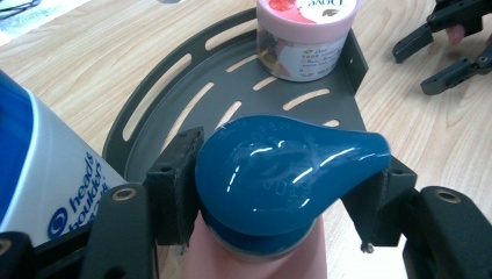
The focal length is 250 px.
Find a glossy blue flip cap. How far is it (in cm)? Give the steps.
Pixel: (279, 164)
Opposite edges: (196, 163), (347, 190)
Apparent size = √((347 - 196)² + (190 - 163)²) = 153 px
Real size ≈ 4.7 cm
Depth = focal length × real size / apparent size = 250 × 4.7 / 153 = 7.7 cm
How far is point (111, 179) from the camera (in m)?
0.11
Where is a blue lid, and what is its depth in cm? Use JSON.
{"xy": [15, 109], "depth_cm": 6.8}
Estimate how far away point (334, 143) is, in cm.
7.7
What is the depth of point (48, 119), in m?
0.08
